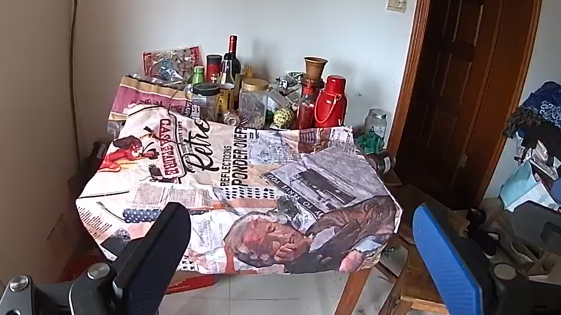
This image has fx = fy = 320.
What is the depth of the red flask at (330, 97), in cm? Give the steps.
Physical size ≈ 17.0 cm
Opposite edges: (330, 75), (330, 127)
Size in the image = 127 - 75 = 52 px
Depth = focal length · physical size / size in the image = 320 · 17.0 / 52 = 104.6 cm
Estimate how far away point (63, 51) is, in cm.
102.5
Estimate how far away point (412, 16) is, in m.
1.30
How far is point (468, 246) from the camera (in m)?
0.09
